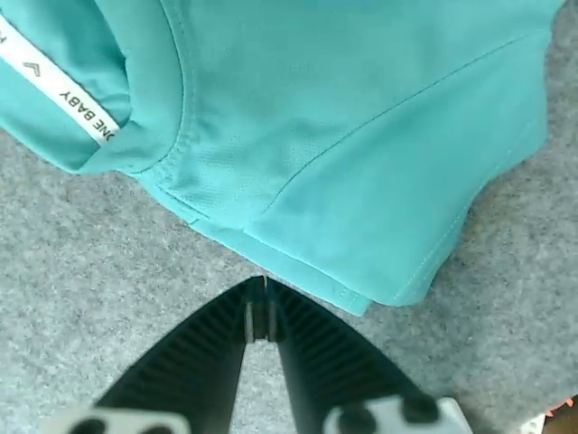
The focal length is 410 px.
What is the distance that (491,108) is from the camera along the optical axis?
0.169 meters

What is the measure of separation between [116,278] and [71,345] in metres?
0.052

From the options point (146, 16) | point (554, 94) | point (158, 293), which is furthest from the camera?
point (158, 293)

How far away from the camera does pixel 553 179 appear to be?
0.184 metres

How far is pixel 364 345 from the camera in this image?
0.320ft

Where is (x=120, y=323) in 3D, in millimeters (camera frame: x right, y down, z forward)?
(-86, 54, 211)

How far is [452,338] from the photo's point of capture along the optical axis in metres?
0.220

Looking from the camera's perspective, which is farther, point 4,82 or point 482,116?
point 482,116

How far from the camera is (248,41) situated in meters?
0.155

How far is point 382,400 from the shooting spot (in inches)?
3.15

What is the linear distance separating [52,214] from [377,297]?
0.155 meters

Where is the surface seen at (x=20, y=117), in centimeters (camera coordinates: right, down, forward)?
(-10.1, -3.8, 15.4)

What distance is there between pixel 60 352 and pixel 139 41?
0.544 feet

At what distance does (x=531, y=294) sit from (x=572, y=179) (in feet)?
0.204

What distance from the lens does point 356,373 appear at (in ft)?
0.292

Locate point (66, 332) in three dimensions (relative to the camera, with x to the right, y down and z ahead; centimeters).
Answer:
(-11.4, 5.9, 21.2)

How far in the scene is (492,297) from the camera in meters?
0.211

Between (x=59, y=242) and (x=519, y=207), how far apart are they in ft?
0.702

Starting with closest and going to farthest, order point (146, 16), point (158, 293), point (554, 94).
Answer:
point (146, 16)
point (554, 94)
point (158, 293)

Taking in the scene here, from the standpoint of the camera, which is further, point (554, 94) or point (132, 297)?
point (132, 297)

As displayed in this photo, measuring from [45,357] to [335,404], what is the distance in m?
0.198

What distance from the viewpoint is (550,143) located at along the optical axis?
0.178 metres

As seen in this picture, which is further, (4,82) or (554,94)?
(554,94)
